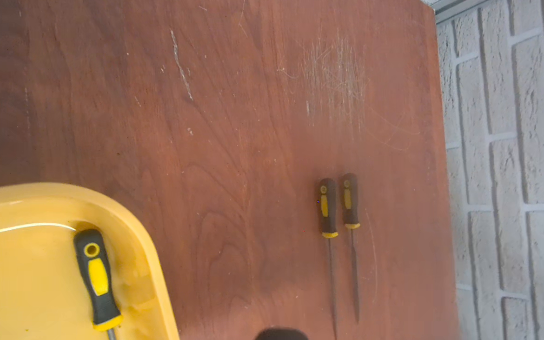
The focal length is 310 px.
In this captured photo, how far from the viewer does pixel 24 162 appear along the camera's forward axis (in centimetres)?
20.4

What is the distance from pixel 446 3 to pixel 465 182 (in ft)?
1.04

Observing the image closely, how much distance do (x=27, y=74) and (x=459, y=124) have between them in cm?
64.4

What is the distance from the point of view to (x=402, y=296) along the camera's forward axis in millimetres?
437

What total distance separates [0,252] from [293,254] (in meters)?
0.23

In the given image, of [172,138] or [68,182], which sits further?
[172,138]

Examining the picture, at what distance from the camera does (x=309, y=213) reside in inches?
13.42

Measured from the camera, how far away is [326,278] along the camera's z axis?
34.7 cm

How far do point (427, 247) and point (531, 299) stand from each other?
0.21 metres

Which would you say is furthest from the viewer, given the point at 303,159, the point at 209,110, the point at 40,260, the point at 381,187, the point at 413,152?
the point at 413,152

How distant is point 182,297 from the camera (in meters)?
0.25

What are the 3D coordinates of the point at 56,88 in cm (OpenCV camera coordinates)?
(-14.1, -4.9, 21.9)

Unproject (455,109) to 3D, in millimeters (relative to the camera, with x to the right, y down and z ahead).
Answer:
(362, -111, 596)

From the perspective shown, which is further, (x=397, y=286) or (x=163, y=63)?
(x=397, y=286)

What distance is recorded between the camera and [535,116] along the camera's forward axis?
1.624 ft

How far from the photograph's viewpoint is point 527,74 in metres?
0.50

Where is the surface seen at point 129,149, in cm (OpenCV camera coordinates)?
(-10.4, -1.3, 24.0)

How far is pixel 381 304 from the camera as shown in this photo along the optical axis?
0.40 m

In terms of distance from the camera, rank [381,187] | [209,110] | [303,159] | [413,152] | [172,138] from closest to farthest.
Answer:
[172,138] → [209,110] → [303,159] → [381,187] → [413,152]

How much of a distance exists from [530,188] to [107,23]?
628 millimetres

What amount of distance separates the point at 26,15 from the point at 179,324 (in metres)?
0.22

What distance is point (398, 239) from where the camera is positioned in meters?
0.44

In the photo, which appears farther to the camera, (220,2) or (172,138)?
(220,2)
